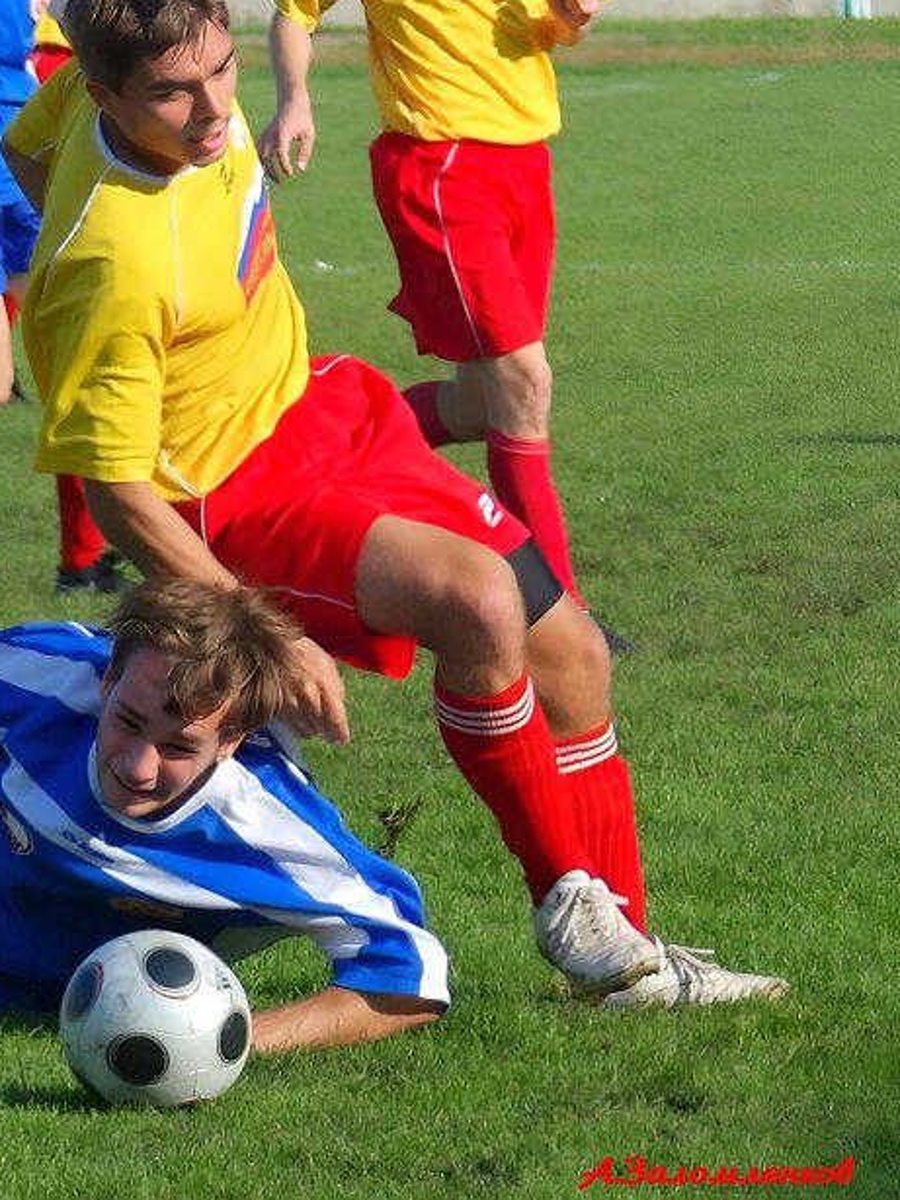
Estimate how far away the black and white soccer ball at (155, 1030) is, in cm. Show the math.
Edges: (59, 1019), (252, 1019)
Physical span ≈ 25.9 cm
Span in pixels = 252 - 59 = 193 px
Focal length ≈ 5560 px
Distance from the camera = focal length · physical span / span in pixels = 5560 · 25.9 / 193 = 746.1 cm
